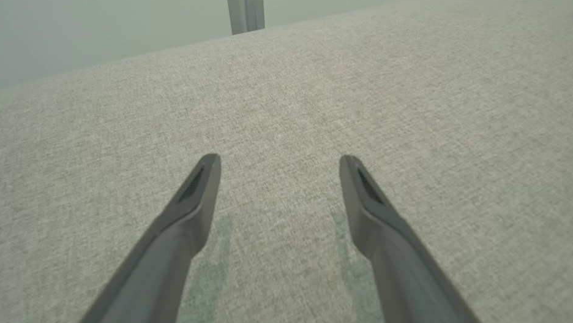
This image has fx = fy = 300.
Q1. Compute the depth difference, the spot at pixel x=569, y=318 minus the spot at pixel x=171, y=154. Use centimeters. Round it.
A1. -5 centimeters.

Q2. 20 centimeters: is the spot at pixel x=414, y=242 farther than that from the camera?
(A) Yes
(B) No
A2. (B) No

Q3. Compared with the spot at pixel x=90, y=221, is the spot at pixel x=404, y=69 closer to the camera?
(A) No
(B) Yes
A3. (A) No

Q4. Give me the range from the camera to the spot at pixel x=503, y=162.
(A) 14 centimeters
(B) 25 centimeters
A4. (A) 14 centimeters

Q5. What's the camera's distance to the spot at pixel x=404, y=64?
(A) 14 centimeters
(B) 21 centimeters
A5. (B) 21 centimeters

